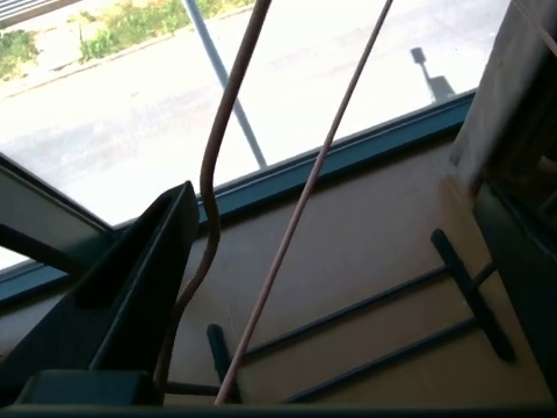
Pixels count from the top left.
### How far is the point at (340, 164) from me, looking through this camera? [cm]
133.1 cm

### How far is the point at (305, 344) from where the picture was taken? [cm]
110.8 cm

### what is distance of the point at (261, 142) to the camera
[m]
1.403 m

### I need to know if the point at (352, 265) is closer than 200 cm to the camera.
yep

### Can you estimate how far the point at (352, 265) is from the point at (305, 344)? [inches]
11.0 in

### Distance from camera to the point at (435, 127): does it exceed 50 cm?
yep

